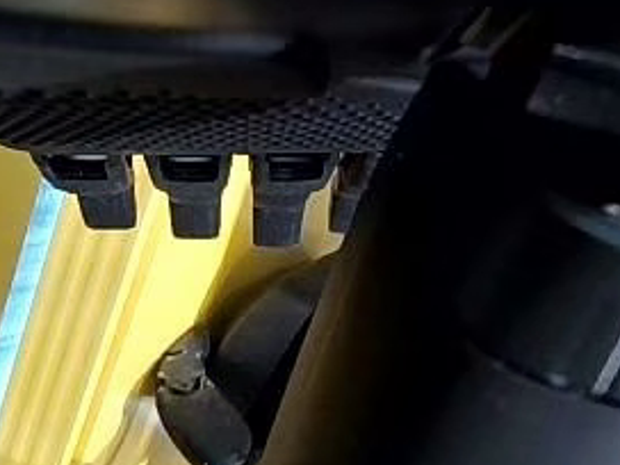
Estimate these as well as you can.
From the surface at column 605, row 365 to the surface at column 329, row 5 it is 3.4 centimeters.
Seen from the camera, the surface at column 336, row 110 lies at a depth of 7.9 centimeters.
The straight-line distance between the surface at column 133, row 39 and the surface at column 336, row 110 is 2.9 centimeters.
The depth of the surface at column 329, row 5 is 5.3 centimeters.
distance from the surface at column 313, row 390 to the surface at column 12, row 124 is roughly 4.7 centimeters
Out of the surface at column 605, row 365 and the surface at column 217, row 165, the one further from the camera is the surface at column 217, row 165.
From the lens, the surface at column 133, row 39 is about 5.6 centimeters away.
The depth at the surface at column 12, row 124 is 8.1 centimeters.
